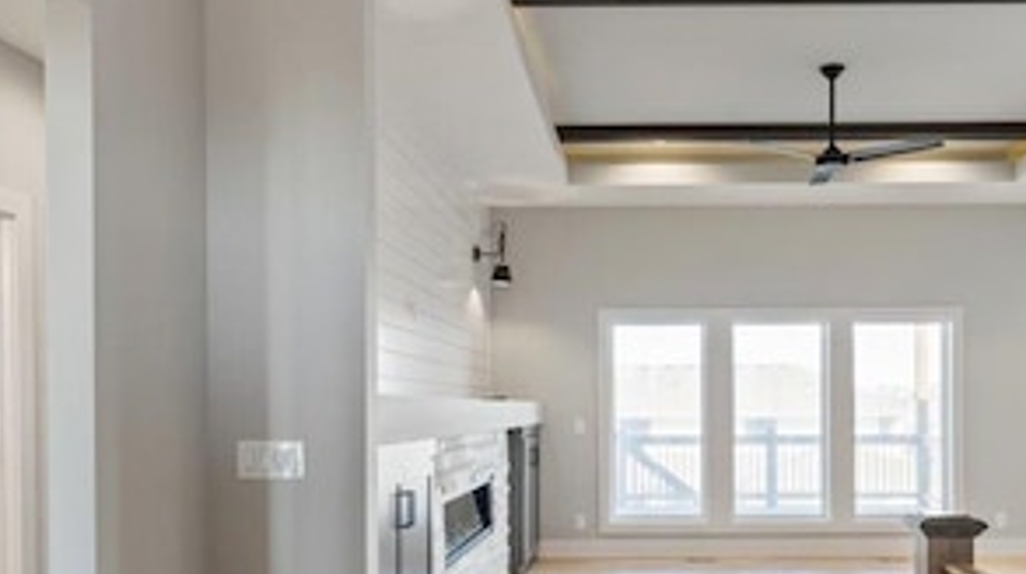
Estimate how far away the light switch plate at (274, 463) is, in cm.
329.9
